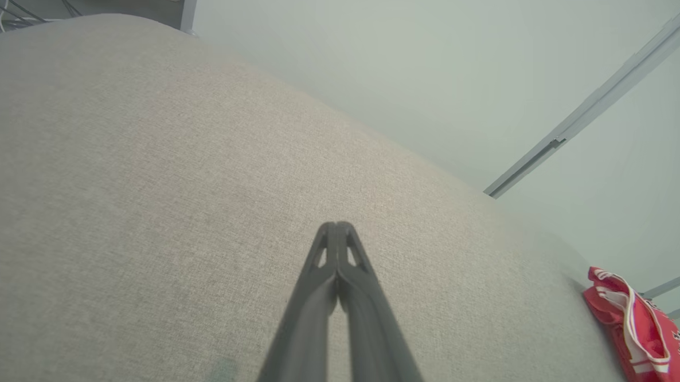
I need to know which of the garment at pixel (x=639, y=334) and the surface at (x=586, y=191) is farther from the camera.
The surface at (x=586, y=191)

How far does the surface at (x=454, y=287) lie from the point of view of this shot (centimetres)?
About 29.4 centimeters

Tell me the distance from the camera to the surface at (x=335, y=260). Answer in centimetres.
About 8.4 centimeters

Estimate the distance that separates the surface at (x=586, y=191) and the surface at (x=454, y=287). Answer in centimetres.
About 91.0 centimeters

